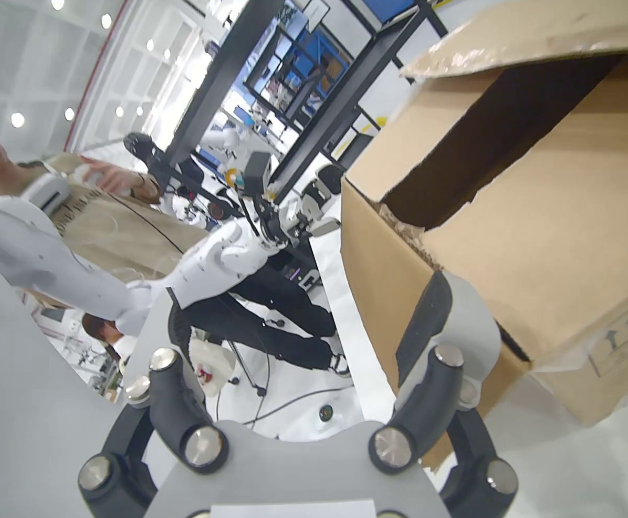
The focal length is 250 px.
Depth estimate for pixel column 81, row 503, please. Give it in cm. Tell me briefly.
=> The distance from the camera to pixel column 81, row 503 is 25.6 centimetres.
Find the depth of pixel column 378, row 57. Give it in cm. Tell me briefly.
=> Pixel column 378, row 57 has a depth from the camera of 72.3 centimetres.
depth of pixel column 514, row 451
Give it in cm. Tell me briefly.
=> In this image, the depth of pixel column 514, row 451 is roughly 20.2 centimetres.
